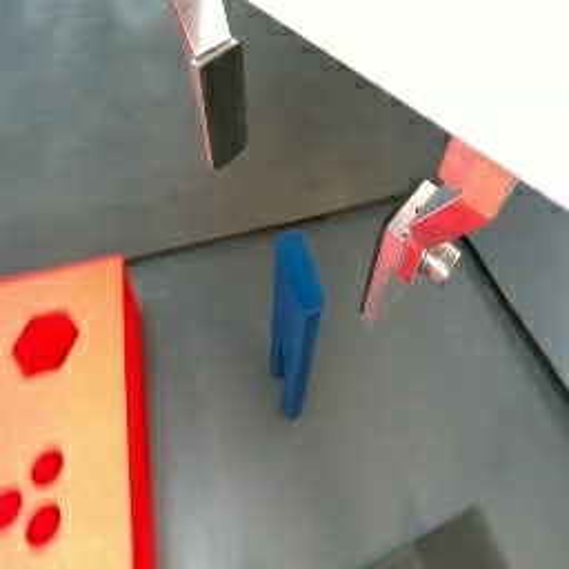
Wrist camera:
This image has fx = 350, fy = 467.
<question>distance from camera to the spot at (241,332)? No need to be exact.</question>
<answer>Roughly 27 centimetres</answer>
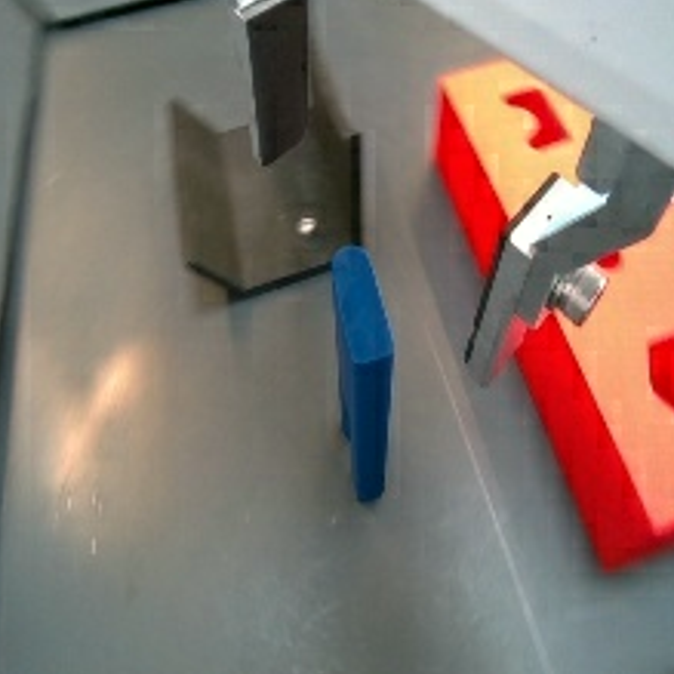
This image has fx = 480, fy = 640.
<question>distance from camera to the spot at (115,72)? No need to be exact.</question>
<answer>Roughly 42 centimetres</answer>
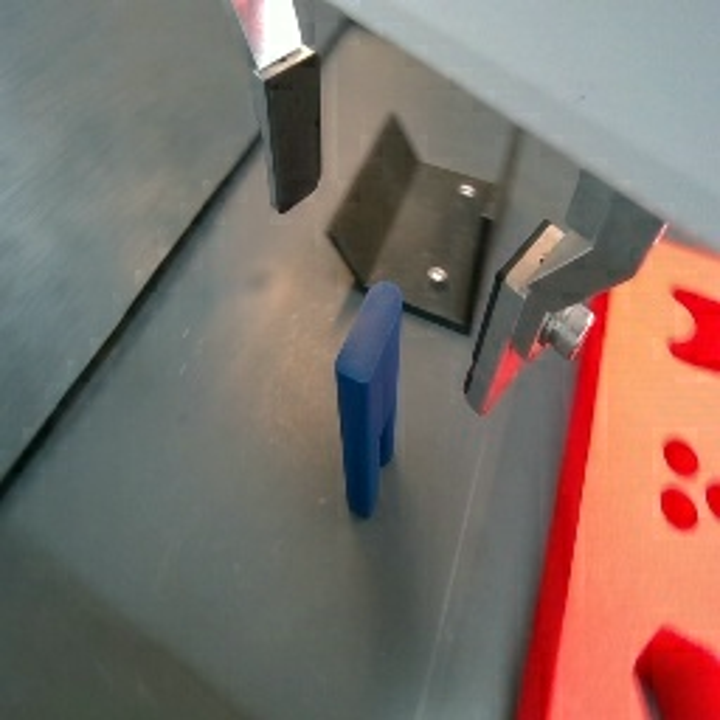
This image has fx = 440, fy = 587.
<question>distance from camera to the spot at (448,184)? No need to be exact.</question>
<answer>Roughly 36 centimetres</answer>
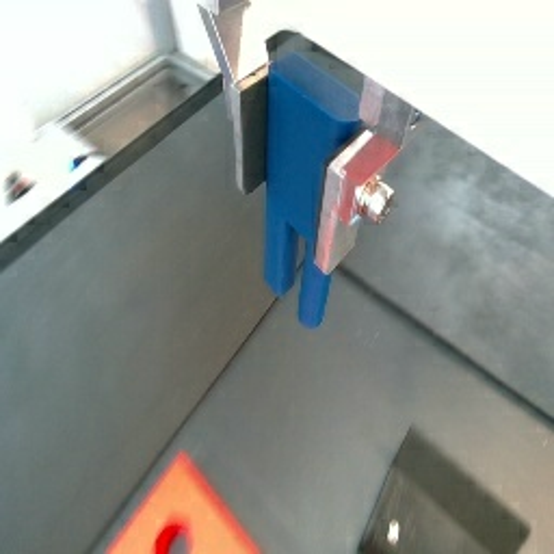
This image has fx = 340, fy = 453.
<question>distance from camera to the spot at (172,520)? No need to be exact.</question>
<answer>Roughly 31 centimetres</answer>
